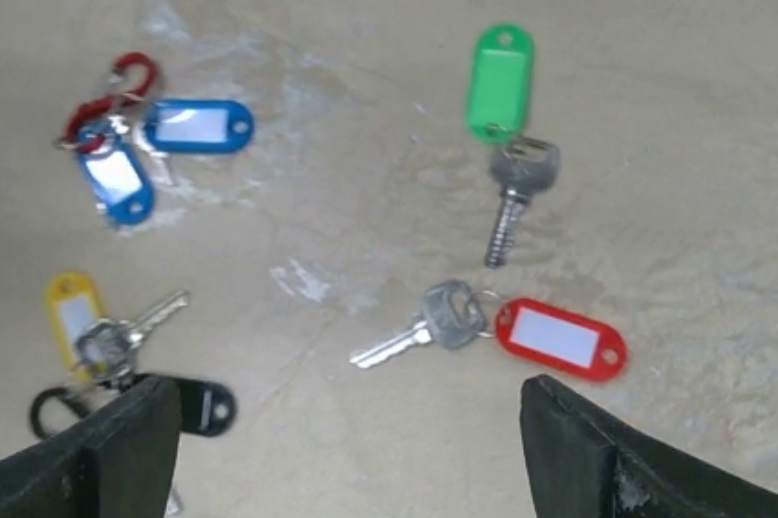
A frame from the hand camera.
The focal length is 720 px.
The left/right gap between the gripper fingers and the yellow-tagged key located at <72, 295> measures 12 cm to the left.
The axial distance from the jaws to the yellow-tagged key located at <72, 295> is 12 cm.
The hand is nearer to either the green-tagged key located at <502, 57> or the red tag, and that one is the red tag.
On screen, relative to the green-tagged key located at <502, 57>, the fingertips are lower.
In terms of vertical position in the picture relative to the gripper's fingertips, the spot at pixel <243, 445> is further down.
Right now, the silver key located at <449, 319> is 13 cm from the gripper tips.
